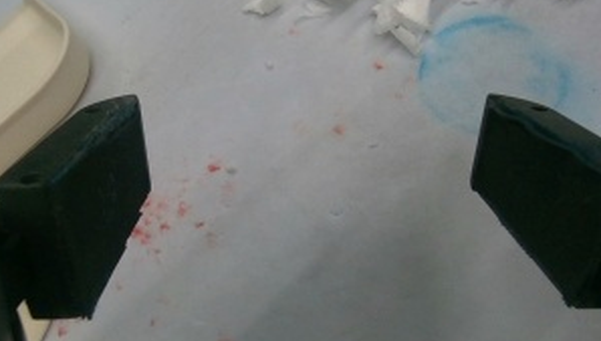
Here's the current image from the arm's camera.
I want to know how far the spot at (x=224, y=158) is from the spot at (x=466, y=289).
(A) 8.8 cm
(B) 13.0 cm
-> A
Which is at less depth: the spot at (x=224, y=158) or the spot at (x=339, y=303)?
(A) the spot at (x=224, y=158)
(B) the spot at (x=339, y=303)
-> B
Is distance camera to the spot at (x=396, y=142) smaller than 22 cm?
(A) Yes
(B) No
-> A
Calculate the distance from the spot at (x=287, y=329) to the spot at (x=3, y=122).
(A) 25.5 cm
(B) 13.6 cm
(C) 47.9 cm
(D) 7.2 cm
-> B
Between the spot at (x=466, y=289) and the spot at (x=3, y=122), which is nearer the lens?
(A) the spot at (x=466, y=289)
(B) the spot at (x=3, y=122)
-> A
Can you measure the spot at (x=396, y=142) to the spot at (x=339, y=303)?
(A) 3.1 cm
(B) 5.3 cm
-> B
